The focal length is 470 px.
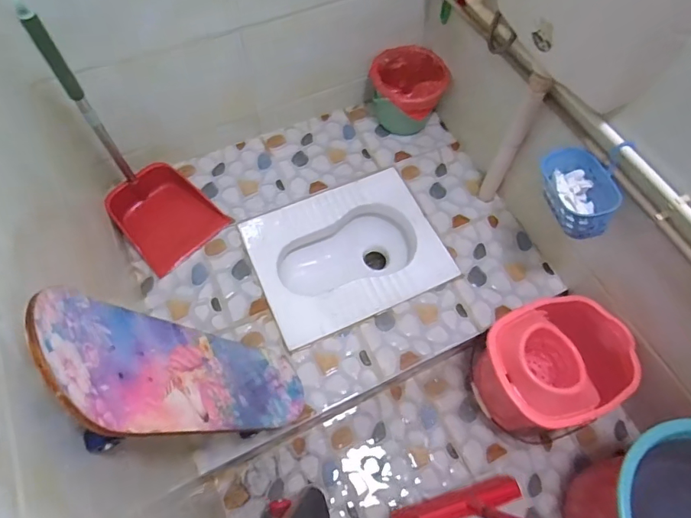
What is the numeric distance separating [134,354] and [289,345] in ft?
1.947

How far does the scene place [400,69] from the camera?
143.8cm

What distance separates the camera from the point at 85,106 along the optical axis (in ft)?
3.403

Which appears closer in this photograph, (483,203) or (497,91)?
(497,91)

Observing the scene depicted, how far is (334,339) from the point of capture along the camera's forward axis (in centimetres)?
126.9

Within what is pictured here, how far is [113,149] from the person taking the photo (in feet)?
3.901

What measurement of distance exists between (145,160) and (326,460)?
0.978 m

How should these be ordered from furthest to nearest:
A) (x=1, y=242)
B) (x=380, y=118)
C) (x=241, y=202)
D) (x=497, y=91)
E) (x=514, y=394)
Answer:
(x=380, y=118) > (x=241, y=202) > (x=497, y=91) > (x=514, y=394) > (x=1, y=242)

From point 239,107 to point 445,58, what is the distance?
2.217 feet

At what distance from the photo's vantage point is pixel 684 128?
0.845m

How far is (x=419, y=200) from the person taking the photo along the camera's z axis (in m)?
1.454

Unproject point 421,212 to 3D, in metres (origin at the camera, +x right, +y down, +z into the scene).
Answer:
(0.234, -0.146, 1.440)

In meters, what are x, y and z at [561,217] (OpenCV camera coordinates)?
(0.476, -0.093, 1.027)

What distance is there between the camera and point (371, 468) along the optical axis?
130.2 centimetres

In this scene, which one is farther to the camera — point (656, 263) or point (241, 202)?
point (241, 202)

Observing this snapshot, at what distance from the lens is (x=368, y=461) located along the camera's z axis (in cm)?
131.0

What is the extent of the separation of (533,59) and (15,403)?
1.058 meters

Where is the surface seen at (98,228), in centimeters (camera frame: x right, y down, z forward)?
(-60.6, -7.8, 115.9)

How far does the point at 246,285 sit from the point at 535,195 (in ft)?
2.792

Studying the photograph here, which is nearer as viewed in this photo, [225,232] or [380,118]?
[225,232]

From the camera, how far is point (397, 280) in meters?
1.344

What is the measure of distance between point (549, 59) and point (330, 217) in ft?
2.439

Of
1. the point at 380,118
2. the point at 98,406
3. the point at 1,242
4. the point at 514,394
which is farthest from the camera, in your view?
the point at 380,118
